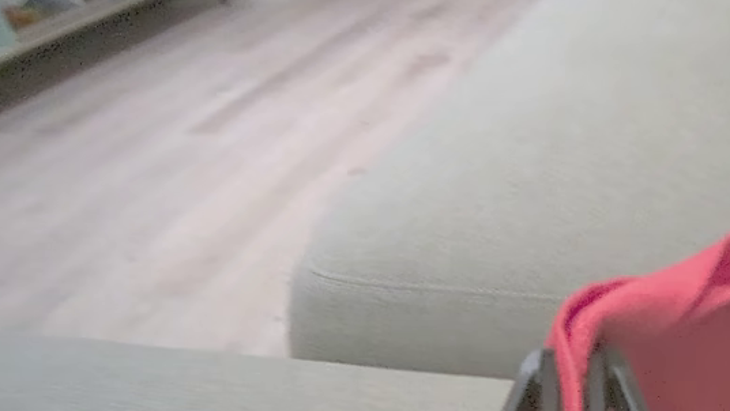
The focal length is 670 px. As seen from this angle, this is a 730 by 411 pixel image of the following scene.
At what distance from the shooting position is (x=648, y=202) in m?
0.48

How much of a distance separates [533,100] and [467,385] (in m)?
0.39

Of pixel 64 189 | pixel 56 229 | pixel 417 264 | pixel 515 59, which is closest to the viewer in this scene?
pixel 417 264

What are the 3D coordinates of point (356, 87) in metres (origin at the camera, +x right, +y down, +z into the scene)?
(-0.013, -0.313, 1.972)

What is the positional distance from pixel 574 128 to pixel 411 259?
0.658 ft

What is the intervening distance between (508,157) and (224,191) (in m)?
1.07

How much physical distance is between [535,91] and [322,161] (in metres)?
0.95

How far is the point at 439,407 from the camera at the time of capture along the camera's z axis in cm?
34.5

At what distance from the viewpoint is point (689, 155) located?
0.51 meters

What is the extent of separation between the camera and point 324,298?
0.55 m

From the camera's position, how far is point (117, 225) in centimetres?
156.6

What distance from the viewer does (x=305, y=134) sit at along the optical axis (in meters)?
1.75

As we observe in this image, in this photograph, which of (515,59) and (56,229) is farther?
(56,229)

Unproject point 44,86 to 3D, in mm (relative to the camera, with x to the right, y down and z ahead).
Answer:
(-990, -361, 2594)

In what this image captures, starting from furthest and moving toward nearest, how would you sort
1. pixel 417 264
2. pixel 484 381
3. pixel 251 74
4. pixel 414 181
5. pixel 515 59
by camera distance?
1. pixel 251 74
2. pixel 515 59
3. pixel 414 181
4. pixel 417 264
5. pixel 484 381

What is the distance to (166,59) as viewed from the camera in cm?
259.7

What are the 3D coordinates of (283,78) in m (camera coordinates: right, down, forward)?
(-0.214, -0.356, 2.157)

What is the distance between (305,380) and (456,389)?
8.9 cm

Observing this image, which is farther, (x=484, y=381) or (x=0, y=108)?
(x=0, y=108)

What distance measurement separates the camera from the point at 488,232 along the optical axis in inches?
20.19

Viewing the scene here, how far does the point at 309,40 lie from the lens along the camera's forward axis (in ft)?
8.10

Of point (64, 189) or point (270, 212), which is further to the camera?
point (64, 189)

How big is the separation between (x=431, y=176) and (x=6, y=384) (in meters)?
0.33
